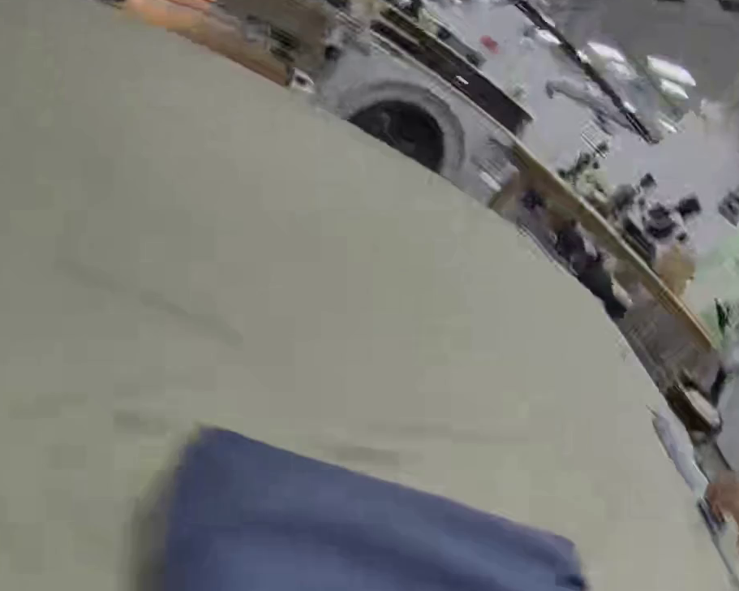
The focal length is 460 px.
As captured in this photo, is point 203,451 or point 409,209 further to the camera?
point 409,209

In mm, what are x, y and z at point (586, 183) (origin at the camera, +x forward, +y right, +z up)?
(6289, 3068, 1803)

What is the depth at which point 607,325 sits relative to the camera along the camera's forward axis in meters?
1.073

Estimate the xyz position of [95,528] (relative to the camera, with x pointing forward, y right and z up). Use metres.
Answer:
(0.148, -0.113, -0.081)

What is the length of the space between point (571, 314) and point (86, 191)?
0.843m

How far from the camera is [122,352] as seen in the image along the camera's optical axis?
0.225m

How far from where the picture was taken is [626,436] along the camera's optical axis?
0.580m

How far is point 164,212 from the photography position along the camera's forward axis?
34.3cm

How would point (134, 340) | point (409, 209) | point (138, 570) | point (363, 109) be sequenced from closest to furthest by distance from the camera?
point (138, 570) < point (134, 340) < point (409, 209) < point (363, 109)

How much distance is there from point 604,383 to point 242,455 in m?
0.664

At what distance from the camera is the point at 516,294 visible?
719 mm

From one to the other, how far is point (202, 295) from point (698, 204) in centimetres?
487.7

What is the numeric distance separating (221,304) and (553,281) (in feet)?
2.818

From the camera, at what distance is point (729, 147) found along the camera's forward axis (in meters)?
5.271

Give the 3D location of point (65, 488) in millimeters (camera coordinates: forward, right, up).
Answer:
(153, -128, -67)

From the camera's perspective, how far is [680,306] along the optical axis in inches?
69.23

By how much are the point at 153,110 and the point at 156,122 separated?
3.5 cm

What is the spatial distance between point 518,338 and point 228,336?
0.412 metres

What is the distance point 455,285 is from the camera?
1.905 ft

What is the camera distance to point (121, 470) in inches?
6.86

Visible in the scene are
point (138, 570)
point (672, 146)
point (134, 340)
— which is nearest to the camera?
point (138, 570)

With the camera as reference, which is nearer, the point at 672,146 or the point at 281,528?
the point at 281,528

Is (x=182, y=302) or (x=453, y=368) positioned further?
(x=453, y=368)
